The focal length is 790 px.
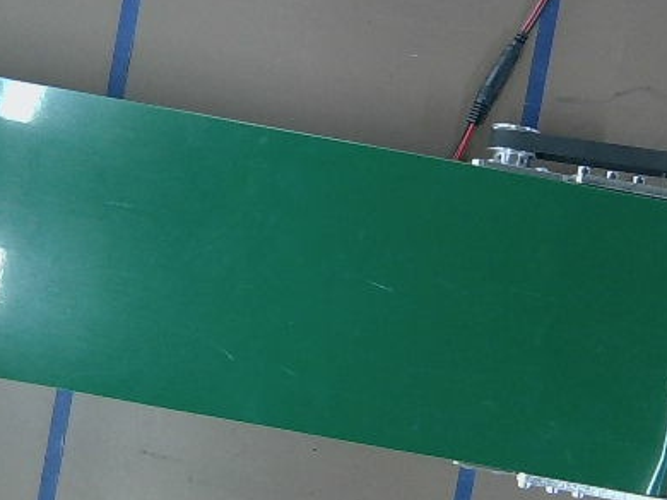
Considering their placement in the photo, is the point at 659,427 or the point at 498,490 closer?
the point at 659,427

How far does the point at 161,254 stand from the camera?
402 millimetres

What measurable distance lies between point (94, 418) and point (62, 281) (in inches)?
4.21

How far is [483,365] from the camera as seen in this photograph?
404 millimetres

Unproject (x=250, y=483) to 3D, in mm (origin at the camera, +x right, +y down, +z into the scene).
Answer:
(-50, 140, 469)

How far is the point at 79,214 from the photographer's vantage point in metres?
0.402

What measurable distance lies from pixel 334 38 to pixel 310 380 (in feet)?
0.662

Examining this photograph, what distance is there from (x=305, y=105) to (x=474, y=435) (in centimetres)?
21.1

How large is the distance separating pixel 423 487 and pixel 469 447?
80mm

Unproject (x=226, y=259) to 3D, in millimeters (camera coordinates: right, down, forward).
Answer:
(-54, 5, 402)

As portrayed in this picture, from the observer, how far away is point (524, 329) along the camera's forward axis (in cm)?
40.3

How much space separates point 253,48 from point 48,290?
182 mm

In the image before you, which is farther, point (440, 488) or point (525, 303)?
point (440, 488)

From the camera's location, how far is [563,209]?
0.401 metres

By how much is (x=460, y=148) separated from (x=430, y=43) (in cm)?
6.4

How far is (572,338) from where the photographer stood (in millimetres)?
404

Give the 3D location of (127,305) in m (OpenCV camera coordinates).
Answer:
(-0.105, 0.028, 0.402)

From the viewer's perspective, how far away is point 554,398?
1.326ft

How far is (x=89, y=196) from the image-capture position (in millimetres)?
401

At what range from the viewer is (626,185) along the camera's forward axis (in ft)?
1.326
